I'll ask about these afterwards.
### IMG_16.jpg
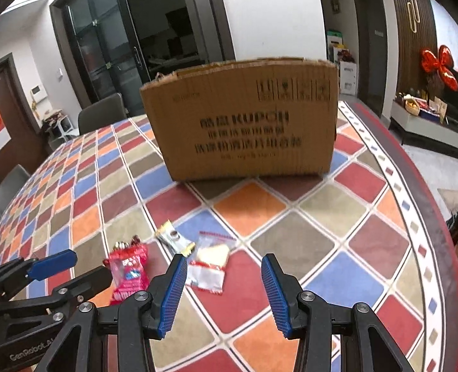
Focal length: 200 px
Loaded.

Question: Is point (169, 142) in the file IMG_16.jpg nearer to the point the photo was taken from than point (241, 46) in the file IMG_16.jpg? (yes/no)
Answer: Yes

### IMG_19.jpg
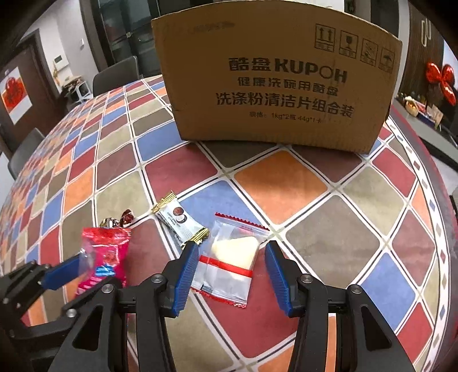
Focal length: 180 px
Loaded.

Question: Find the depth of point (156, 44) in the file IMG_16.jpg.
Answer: 279.7 cm

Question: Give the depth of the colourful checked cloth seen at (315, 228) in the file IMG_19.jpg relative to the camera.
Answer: 13.1 cm

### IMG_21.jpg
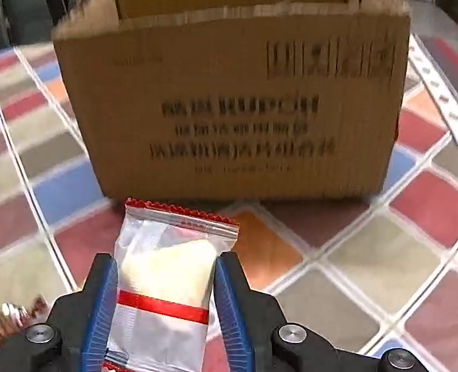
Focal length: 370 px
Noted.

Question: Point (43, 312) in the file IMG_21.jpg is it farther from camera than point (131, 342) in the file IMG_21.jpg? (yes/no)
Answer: Yes

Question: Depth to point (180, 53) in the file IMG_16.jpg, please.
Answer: 295.8 cm

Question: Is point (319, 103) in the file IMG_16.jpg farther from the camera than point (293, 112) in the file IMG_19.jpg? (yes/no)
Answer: Yes

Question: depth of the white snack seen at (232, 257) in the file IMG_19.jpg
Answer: 11.8 cm

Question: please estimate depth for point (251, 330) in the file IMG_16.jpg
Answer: 13.4 cm

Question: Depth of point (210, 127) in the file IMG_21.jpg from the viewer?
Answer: 24.9 cm

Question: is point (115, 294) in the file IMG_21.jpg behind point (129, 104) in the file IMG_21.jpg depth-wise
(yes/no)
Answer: No

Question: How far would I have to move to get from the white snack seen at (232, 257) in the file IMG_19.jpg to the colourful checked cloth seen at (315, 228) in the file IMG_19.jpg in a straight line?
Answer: 7.1 cm

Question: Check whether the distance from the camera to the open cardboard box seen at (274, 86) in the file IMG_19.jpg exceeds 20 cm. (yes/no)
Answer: No

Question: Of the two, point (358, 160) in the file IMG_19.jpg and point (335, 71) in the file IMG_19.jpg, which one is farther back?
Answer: Point (358, 160) in the file IMG_19.jpg

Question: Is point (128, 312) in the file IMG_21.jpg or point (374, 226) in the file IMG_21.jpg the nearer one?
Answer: Point (128, 312) in the file IMG_21.jpg

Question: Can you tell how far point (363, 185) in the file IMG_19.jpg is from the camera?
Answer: 14.8 cm

